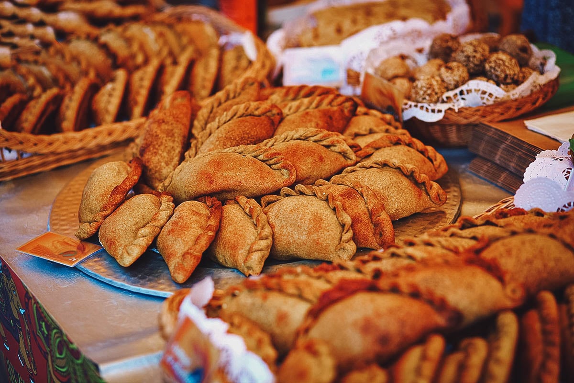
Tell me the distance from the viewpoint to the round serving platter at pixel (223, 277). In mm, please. around 672 mm
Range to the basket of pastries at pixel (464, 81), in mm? around 889 mm
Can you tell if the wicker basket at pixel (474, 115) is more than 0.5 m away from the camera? yes
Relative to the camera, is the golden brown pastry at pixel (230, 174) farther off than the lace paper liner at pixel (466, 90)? no
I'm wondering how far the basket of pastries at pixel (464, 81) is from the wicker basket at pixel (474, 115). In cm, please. around 5.0 cm
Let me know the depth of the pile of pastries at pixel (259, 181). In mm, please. around 711 mm
